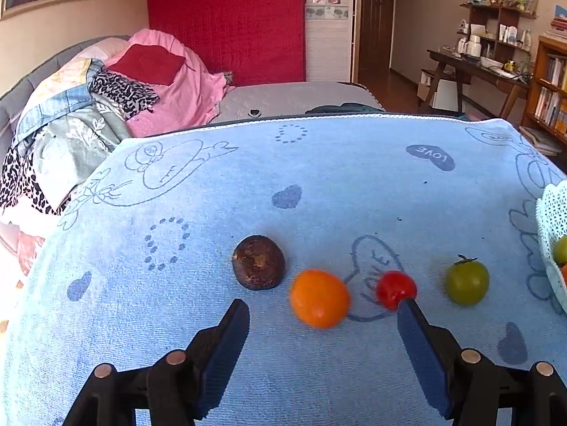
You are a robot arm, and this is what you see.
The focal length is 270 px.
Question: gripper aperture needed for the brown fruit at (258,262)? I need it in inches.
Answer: About 1.6in.

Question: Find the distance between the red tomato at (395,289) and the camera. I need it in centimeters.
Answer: 17.9cm from the camera.

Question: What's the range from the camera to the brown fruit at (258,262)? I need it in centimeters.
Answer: Close to 19.3cm.

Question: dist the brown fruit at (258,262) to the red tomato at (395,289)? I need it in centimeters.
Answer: roughly 9.8cm

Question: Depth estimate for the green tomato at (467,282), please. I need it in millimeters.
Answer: It's about 176mm away.

